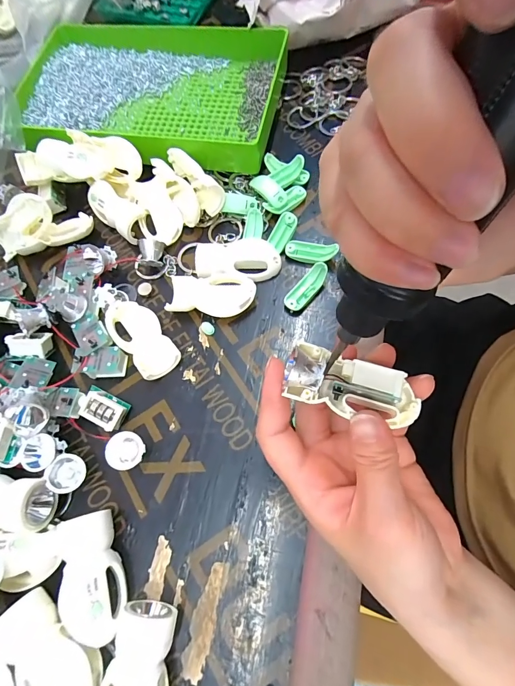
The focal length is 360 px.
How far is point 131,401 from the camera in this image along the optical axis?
0.260 m

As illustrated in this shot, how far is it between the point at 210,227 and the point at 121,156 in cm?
9.4

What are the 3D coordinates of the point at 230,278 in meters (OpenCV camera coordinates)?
(-0.021, -0.050, 0.278)

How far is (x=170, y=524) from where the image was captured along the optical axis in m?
0.229

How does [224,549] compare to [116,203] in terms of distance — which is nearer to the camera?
[224,549]

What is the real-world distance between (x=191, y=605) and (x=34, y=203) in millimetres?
314

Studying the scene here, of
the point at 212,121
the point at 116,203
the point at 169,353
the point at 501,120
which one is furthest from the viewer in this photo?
the point at 212,121

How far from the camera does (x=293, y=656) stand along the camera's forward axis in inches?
7.79

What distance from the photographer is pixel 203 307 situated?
26.9 centimetres

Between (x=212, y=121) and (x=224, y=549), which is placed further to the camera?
(x=212, y=121)

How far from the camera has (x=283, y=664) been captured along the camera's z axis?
0.197m

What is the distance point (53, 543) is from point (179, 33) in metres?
0.450

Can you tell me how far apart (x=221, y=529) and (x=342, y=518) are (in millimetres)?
88

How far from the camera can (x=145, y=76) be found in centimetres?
35.8

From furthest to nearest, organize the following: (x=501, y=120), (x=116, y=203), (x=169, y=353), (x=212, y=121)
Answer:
(x=212, y=121) → (x=116, y=203) → (x=169, y=353) → (x=501, y=120)

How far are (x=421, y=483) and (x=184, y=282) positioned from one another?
20.8cm

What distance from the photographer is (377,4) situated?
1.097ft

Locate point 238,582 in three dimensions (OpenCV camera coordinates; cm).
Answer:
(-1.1, 14.3, 21.4)

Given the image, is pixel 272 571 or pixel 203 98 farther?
pixel 203 98

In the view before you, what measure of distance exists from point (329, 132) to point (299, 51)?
4.04 inches

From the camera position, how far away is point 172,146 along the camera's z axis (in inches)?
11.83

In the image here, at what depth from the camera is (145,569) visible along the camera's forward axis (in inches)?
8.69

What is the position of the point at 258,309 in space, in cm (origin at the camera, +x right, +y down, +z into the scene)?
(0.1, -2.6, 27.8)
